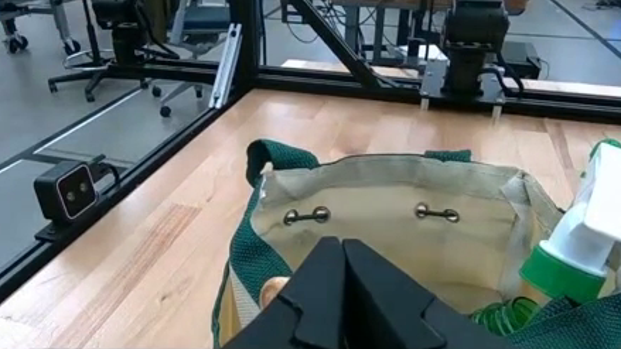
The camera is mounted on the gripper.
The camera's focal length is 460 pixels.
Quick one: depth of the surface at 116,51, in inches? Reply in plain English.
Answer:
Measured from the camera, the surface at 116,51 is 32.9in away.
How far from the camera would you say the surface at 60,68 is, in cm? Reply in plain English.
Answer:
The surface at 60,68 sits 348.8cm from the camera.
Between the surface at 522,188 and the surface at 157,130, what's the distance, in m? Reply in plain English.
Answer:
Measured point to point, the surface at 522,188 and the surface at 157,130 are 2.514m apart.
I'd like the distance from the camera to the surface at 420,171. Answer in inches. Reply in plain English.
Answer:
The z-distance from the camera to the surface at 420,171 is 9.4in.
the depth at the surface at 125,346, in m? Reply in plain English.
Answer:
The depth of the surface at 125,346 is 0.313m.
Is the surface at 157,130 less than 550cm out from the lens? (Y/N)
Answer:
Y
